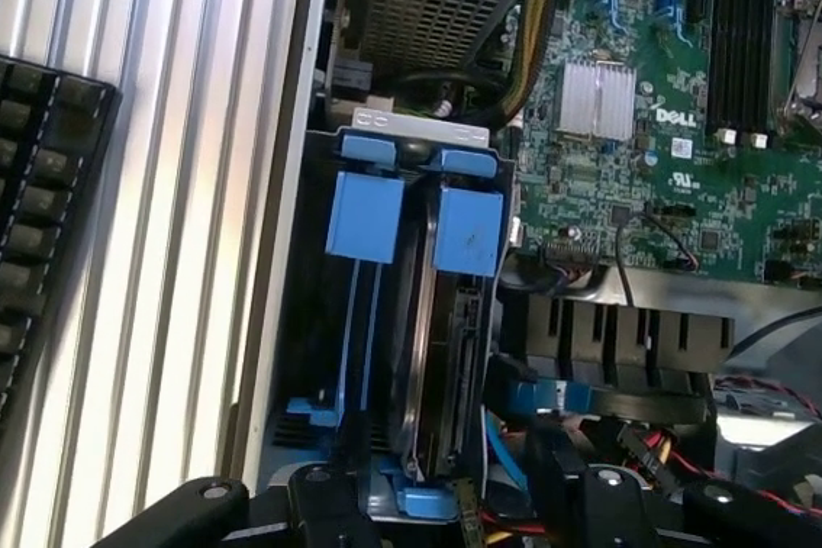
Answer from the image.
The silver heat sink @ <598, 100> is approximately 0.042 m in width.
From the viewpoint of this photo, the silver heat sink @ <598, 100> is 0.323 m away.
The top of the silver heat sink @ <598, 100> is 0.039 m above the table.
